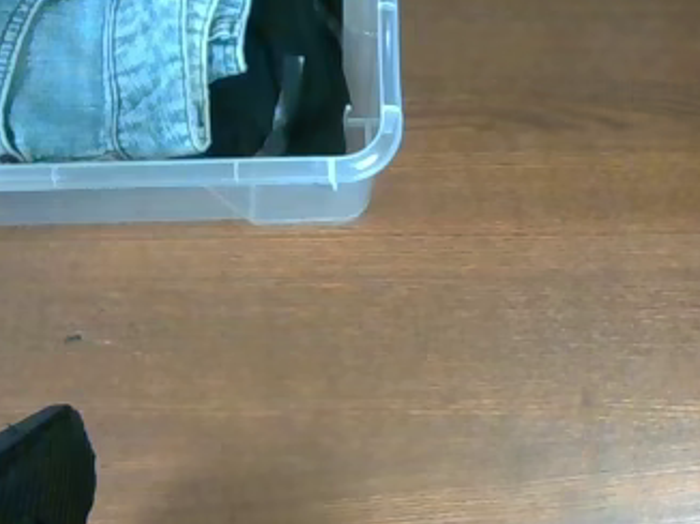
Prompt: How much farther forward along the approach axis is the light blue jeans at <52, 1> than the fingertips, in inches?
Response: 11.6 in

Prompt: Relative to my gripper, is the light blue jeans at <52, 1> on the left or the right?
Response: Left

